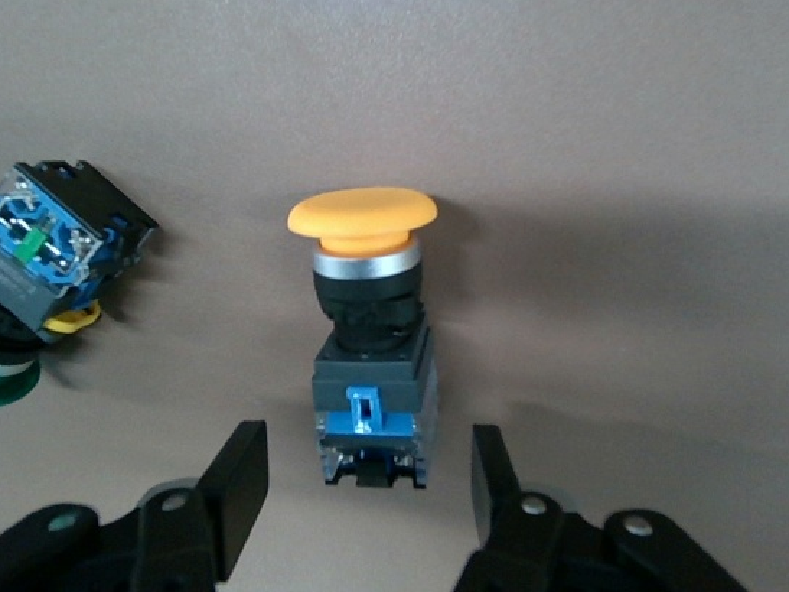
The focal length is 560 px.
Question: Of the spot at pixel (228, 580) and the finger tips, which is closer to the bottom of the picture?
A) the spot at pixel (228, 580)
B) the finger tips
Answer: A)

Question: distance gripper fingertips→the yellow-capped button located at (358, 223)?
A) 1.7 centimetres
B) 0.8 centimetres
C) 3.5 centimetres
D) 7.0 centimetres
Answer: D)

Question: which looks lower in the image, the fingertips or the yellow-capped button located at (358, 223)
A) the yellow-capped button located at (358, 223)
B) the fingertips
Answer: B)

